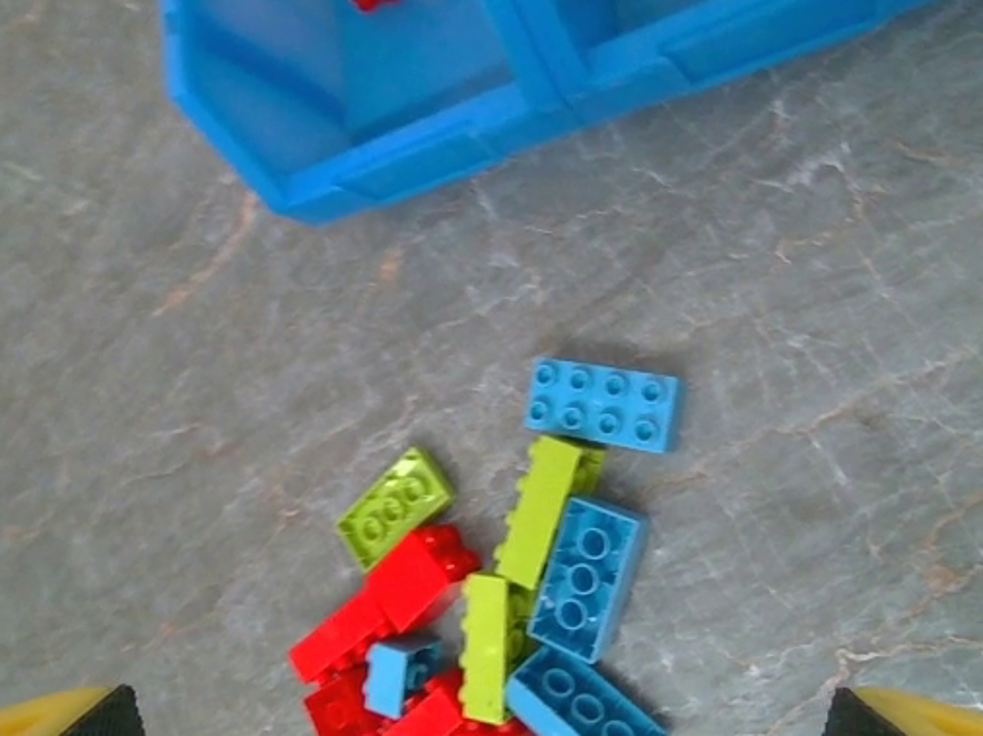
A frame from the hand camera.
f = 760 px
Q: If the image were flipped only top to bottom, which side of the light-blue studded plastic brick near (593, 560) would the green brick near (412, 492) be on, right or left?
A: left
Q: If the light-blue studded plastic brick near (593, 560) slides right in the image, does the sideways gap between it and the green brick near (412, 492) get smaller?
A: no
